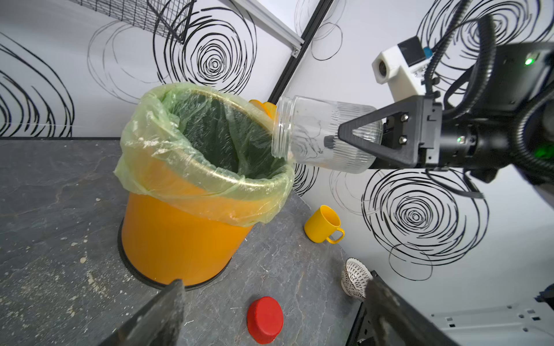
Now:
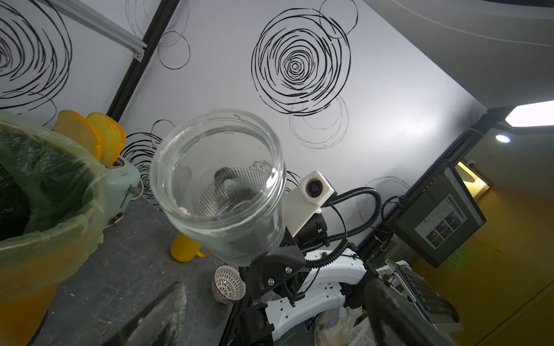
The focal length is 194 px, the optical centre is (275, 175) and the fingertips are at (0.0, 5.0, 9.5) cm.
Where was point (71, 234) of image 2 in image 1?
[280, 186]
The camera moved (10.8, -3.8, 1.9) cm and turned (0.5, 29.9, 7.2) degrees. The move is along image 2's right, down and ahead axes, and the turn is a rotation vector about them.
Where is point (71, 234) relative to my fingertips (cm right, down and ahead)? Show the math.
In image 1: (280, 186)
Lens distortion: small
Without the rotation = (280, 186) rotated by (-0.5, -29.9, -7.2) degrees = (172, 196)
Parallax in x = 172 − 71 = 101 px
Pixels from centre = 172 − 275 = -103 px
Depth = (focal length × move right − pixels from centre × move ahead) ÷ parallax = (194 × 10.8 − (-103) × 1.9) ÷ 101 = (2095.2 − (-195.7)) ÷ 101 = 2290.9 ÷ 101 = 22.7 cm
Right of the camera ≈ -24.0 cm
Down from the camera ≈ 6.5 cm
From the fingertips = (right, down, depth) − fingertips = (-24.0, 6.5, 22.7) − (0.0, 5.0, 9.5) = (-24.0, 1.5, 13.2) cm
If I closed now, would that point be between the fingertips? no
